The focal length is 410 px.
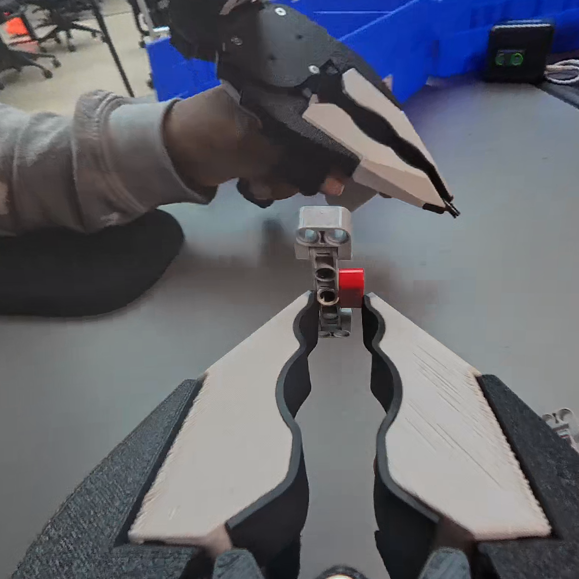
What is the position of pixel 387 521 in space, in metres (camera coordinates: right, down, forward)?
(0.018, 0.043, 0.068)

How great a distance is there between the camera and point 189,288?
32.1 cm

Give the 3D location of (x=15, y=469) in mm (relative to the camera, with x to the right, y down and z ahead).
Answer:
(-141, 98, 228)

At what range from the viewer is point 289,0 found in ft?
2.006

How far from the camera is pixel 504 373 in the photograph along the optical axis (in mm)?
206

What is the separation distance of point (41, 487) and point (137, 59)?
4.531 metres

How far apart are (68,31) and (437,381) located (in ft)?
19.406

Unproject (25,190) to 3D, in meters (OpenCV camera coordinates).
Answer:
(-0.192, -0.069, 0.351)

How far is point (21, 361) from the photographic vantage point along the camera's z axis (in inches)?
11.58

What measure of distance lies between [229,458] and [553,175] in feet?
1.284

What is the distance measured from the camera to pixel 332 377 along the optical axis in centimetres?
23.0

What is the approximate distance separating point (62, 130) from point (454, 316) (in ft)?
1.024

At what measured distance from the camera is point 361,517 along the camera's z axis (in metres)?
0.166

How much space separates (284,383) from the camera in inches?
3.67

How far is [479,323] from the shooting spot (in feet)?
0.777

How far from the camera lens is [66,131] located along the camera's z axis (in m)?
0.343
